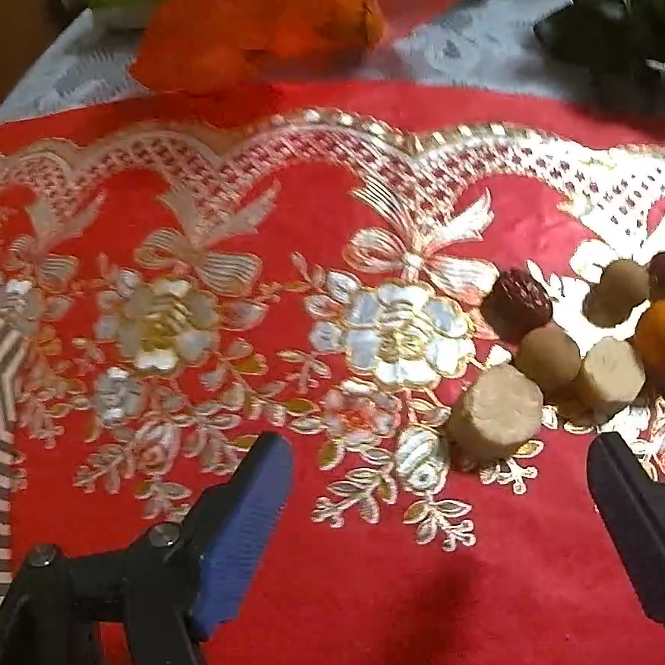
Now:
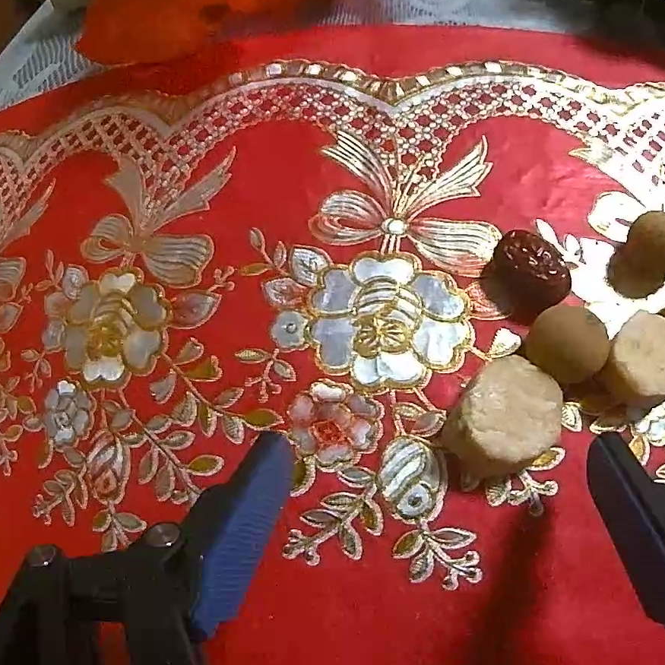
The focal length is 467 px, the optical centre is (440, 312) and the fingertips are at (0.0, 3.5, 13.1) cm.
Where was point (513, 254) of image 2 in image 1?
[508, 287]
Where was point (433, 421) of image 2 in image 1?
[440, 414]
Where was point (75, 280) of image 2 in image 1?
[129, 281]
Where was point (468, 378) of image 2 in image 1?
[469, 383]
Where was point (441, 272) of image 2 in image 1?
[450, 299]
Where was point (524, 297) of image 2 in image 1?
[514, 322]
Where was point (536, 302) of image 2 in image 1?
[525, 325]
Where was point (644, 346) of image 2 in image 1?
[610, 362]
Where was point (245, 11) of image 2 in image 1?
[285, 57]
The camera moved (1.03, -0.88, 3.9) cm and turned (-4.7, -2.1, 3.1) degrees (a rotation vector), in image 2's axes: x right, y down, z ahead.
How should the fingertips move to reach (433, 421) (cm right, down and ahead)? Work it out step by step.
In image 1: (440, 414)
Lens distortion: small
With the camera's turn undone = (440, 414) rotated by (4.7, 2.1, -3.1) degrees = (461, 374)
Disparity in y = 374 - 421 = -47 px
Pixels from centre = 374 - 312 = 62 px
Depth = (focal length * move down - pixels from centre * move ahead) / disparity = (467 * (-0.88) - 62 * 3.9) / (-47) = (-410.96 - 241.8) / (-47) = -652.76 / (-47) = 13.9 cm
Right of the camera = (x - centre x) * depth / focal length = (433 - 440) * 13.9 / 467 = -0.2 cm
Down from the camera = (y - centre y) * depth / focal length = (421 - 312) * 13.9 / 467 = 3.2 cm
From the fingertips = (right, down, depth) - fingertips = (-0.2, 3.2, 13.9) - (0.0, 3.5, 13.1) = (-0.2, -0.3, 0.8) cm
Would the fingertips close on that exact spot? maybe
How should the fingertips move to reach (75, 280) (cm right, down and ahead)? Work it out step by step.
In image 1: (129, 281)
Lens distortion: too large to triangulate
Depth by eye ~ 15.1 cm
Right of the camera ~ -15.2 cm
Down from the camera ~ -1.4 cm
From the fingertips = (right, down, depth) - fingertips = (-15.2, -1.4, 15.1) - (0.0, 3.5, 13.1) = (-15.2, -4.9, 2.0) cm
Would the fingertips close on that exact spot? no
